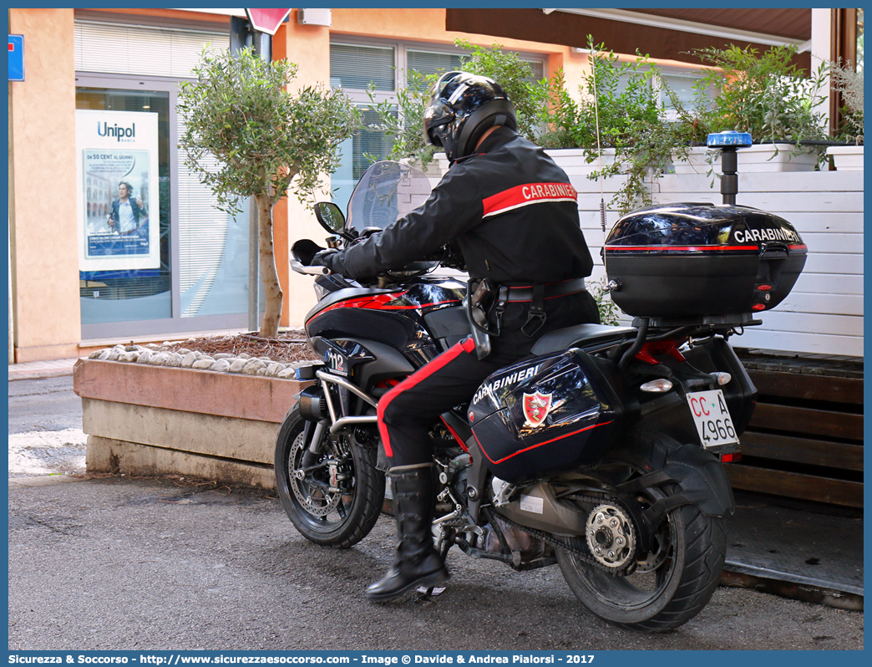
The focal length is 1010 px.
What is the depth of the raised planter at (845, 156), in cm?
523.8
